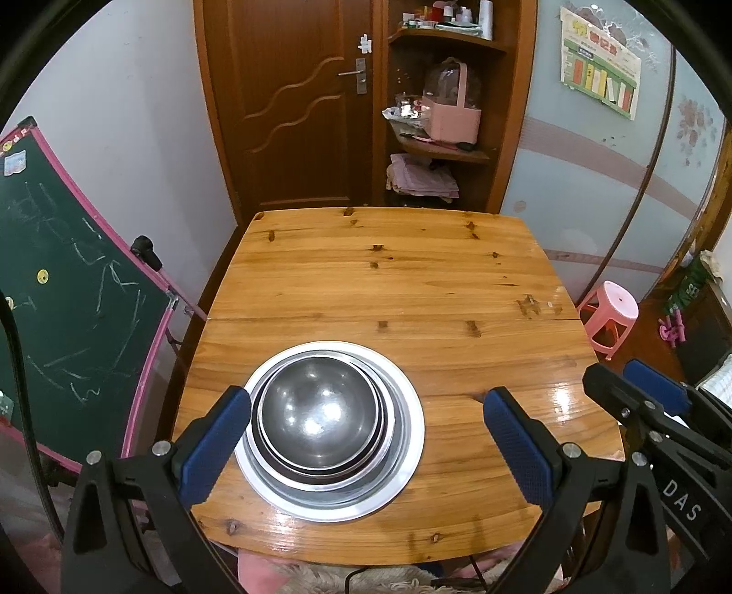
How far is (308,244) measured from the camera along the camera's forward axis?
540 millimetres

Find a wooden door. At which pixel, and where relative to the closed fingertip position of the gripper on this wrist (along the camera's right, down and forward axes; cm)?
[293, 105], offset (-35.1, -105.7, 97.0)

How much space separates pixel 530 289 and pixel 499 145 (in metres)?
0.549

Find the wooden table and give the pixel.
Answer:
(412, 283)

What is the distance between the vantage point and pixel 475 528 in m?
0.233

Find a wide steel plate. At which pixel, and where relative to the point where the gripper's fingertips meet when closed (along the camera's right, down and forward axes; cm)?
(403, 443), offset (4.4, 11.5, 16.1)

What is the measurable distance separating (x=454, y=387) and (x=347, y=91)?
1.372 m

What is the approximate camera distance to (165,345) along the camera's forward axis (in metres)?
0.946

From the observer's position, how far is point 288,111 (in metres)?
1.123

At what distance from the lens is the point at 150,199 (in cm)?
79.5

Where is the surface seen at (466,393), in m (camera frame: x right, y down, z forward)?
(0.135, 0.109, 0.345)

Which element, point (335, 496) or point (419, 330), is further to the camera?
point (419, 330)

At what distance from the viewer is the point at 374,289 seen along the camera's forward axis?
462 mm

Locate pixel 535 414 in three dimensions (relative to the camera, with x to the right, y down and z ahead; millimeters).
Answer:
(236, 143, 317)

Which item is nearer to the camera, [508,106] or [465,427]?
[465,427]

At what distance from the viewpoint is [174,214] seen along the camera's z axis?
97.3 centimetres

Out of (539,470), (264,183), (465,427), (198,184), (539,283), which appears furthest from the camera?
(264,183)

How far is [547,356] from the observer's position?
373mm

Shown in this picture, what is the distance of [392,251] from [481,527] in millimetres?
473

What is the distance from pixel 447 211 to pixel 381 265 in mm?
256
